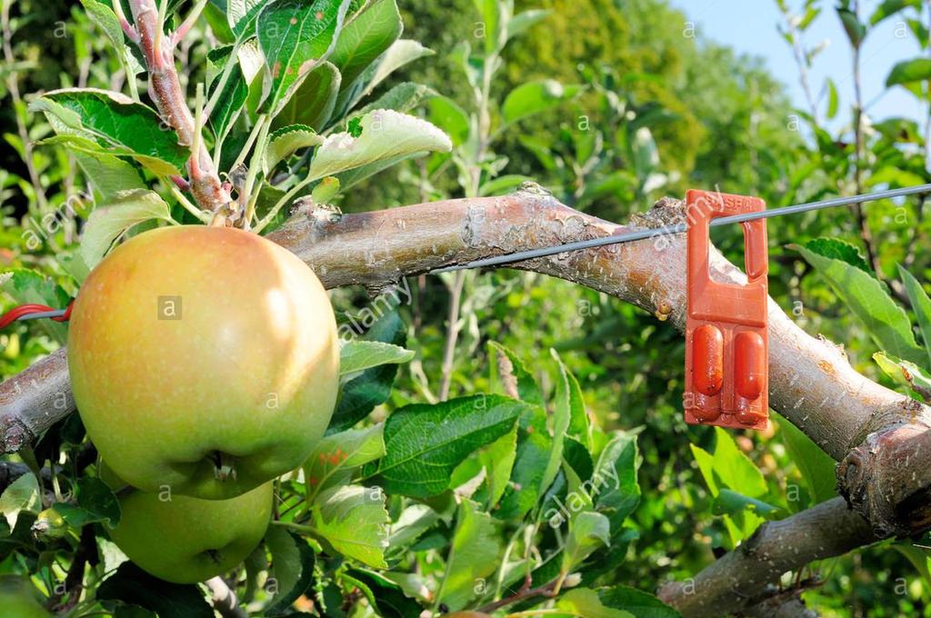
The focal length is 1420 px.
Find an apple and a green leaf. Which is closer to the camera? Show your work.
Apple: pixel (202, 361), depth ~ 40.4 cm
Green leaf: pixel (439, 441), depth ~ 54.6 cm
Depths: 40.4 < 54.6
Answer: apple
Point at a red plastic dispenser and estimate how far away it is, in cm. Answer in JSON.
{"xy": [725, 321], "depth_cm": 44.9}
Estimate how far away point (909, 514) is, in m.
0.422
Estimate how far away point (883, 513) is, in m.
0.423
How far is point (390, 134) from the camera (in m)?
0.471
